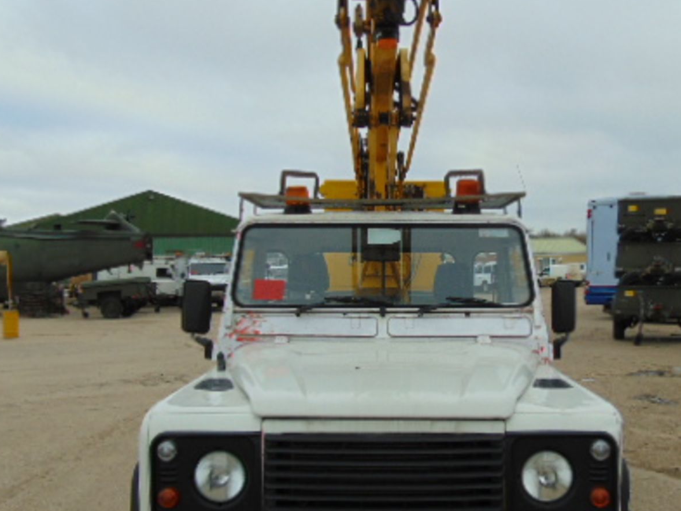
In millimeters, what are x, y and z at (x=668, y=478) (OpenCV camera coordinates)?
(2453, 1669, 6159)

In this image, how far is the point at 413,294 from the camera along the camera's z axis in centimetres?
447

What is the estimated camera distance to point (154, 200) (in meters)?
49.9

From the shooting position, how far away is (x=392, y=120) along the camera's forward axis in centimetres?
851

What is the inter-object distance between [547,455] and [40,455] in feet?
18.3

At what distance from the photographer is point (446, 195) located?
677 centimetres

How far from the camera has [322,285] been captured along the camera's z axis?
455 centimetres

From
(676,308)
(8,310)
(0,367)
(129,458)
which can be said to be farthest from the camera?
(8,310)

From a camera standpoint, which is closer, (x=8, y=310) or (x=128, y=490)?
(x=128, y=490)

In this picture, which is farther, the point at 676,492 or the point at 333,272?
the point at 676,492

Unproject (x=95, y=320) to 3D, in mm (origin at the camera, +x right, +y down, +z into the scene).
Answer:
(-6835, 1825, 23787)

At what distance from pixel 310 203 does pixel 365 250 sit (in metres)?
0.61

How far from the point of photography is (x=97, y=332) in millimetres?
19608

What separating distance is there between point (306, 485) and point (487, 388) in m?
0.78

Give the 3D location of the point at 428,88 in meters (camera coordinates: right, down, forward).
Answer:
(0.89, -1.68, 8.59)

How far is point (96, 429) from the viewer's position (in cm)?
835

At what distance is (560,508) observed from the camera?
2.86 meters

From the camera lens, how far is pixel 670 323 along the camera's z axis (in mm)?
16635

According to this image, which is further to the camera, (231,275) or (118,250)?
(118,250)

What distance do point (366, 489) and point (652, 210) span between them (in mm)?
15192

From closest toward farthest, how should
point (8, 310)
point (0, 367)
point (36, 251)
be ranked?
point (0, 367) < point (8, 310) < point (36, 251)

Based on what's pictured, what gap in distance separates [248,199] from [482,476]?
8.99 ft

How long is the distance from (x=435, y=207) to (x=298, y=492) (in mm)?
2476
